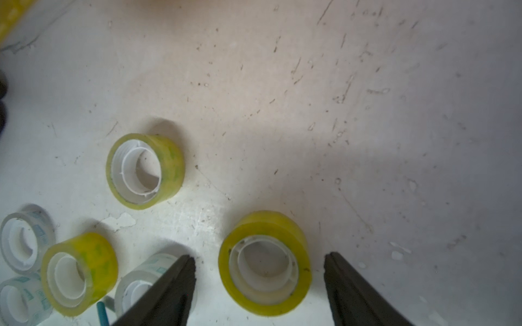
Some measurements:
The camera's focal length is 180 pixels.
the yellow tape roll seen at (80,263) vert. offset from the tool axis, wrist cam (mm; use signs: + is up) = -24
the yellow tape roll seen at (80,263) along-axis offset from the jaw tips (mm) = 16
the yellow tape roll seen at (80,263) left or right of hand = left
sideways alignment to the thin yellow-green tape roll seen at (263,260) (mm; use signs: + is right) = 3
